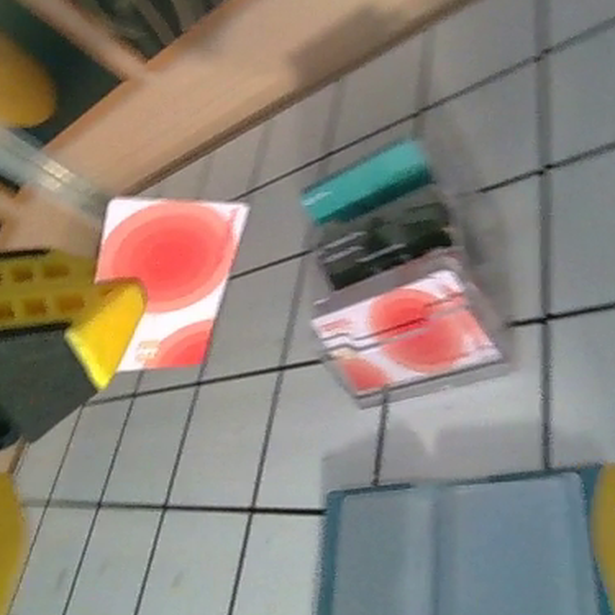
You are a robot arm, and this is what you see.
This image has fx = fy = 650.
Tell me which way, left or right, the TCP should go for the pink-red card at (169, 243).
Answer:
I'd say left.
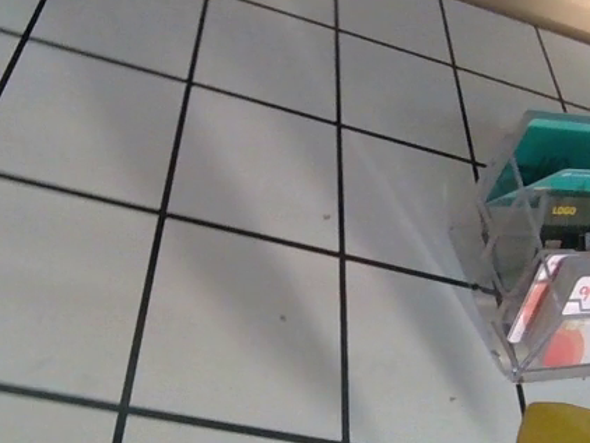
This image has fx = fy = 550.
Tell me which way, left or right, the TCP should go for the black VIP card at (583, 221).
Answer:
I'd say right.
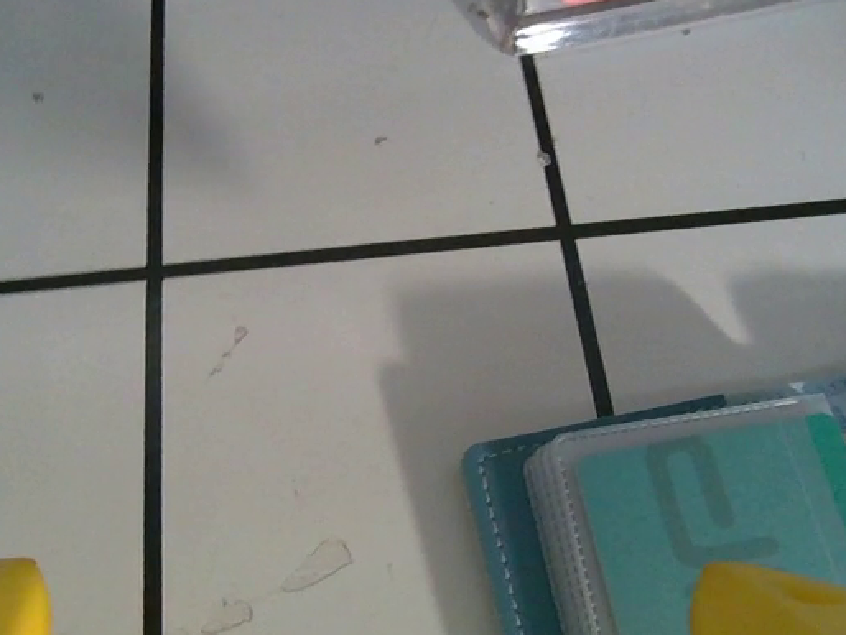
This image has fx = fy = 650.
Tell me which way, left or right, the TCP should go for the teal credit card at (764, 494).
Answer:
I'd say right.
